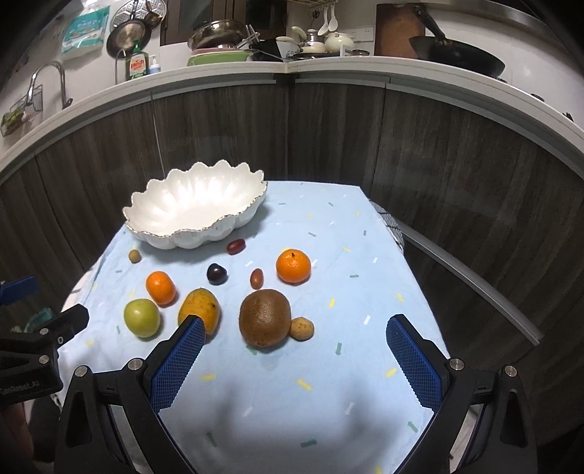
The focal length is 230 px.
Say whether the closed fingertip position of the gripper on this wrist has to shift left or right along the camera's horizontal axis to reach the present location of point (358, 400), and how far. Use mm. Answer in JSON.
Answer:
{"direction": "right", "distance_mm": 61}

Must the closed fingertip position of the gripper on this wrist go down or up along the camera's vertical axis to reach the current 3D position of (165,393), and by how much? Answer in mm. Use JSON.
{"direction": "down", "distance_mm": 18}

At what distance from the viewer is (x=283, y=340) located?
23.5 centimetres

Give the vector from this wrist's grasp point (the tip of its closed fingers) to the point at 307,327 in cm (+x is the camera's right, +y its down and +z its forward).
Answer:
(1.2, 4.4, 9.8)

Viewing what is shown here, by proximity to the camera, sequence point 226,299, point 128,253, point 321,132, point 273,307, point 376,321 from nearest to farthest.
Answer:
point 273,307 < point 376,321 < point 226,299 < point 128,253 < point 321,132

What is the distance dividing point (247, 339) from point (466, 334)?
1.789ft

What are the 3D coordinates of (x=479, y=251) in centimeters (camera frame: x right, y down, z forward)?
(38.0, 0.0, 34.8)

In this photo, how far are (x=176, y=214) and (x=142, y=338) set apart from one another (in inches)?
11.44

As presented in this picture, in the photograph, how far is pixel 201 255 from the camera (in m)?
0.341

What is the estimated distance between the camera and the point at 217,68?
0.441m

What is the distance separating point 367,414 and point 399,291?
17.1 centimetres

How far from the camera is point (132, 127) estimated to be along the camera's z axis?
0.417 m

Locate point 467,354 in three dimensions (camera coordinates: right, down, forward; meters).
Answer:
(0.469, 0.283, 0.428)

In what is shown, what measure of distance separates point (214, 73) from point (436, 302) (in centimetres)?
85.7

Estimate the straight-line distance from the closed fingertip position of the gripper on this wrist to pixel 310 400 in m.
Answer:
0.119

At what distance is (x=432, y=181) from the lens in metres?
0.389

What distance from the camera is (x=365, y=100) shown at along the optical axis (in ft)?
1.410

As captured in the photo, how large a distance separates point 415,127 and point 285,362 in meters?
0.479

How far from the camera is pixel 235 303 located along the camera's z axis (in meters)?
0.274

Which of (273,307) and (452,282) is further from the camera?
(452,282)

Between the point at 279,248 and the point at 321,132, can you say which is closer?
the point at 279,248

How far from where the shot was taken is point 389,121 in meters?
0.409

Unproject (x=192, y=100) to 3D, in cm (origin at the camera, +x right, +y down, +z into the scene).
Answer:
(-28.7, -42.4, 47.8)

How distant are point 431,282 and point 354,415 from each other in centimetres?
43.2

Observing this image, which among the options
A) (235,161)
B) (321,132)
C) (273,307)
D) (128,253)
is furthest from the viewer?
(235,161)

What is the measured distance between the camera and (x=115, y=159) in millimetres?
432

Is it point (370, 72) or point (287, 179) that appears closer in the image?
point (370, 72)
